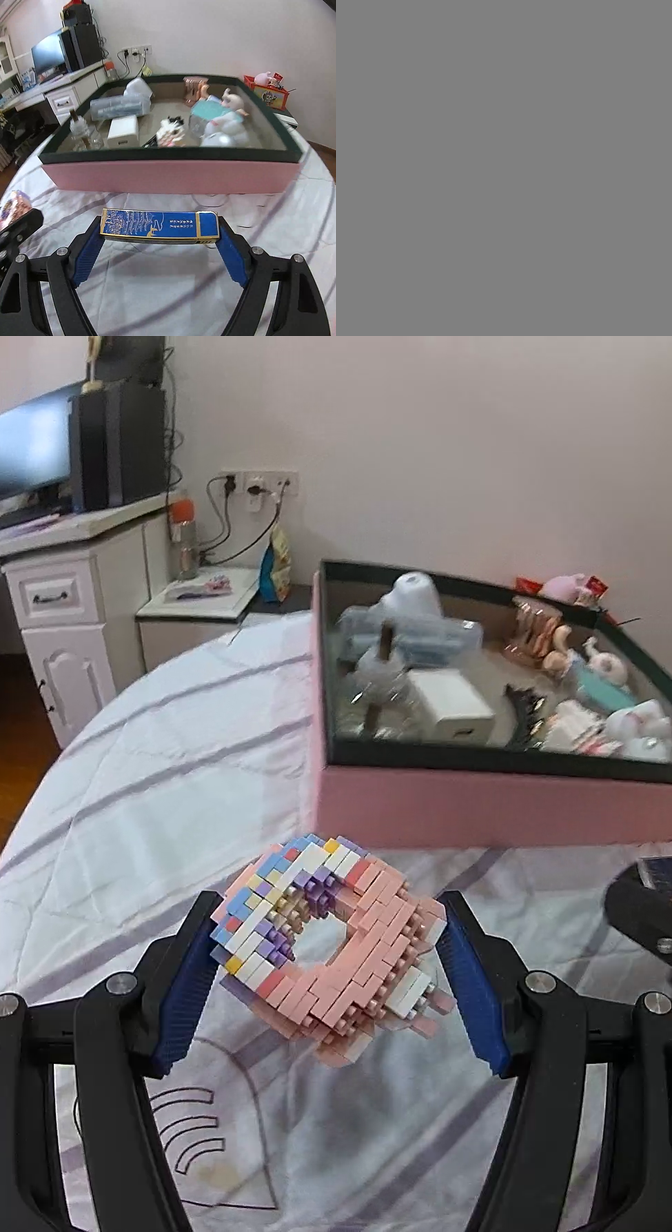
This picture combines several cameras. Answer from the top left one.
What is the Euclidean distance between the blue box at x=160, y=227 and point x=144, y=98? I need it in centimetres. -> I get 20.8cm.
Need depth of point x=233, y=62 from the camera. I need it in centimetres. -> Roughly 97.5cm from the viewpoint.
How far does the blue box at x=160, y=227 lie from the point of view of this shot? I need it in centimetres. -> Depth: 9.3cm.
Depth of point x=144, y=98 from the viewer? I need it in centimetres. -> 23.8cm, roughly.
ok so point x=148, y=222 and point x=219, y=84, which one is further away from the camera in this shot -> Point x=219, y=84 is the farther one.
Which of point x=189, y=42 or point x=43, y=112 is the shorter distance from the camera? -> Point x=189, y=42 is closest.
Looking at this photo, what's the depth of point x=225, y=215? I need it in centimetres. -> Roughly 14.1cm.
